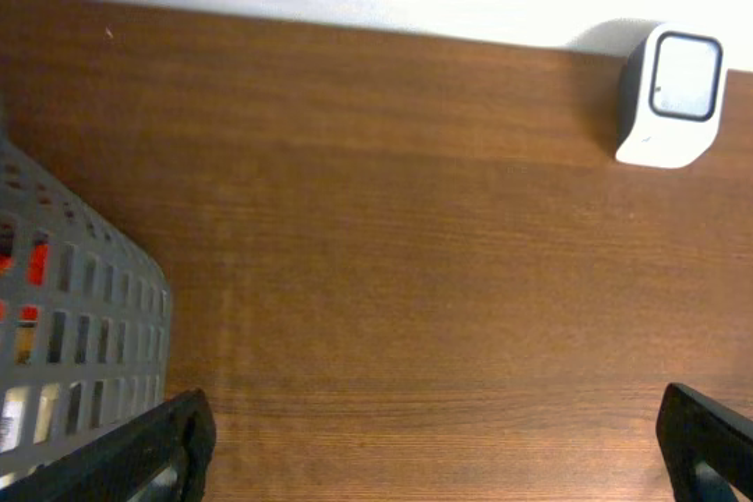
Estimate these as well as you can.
the basket @ <80, 286> left or right of hand = left
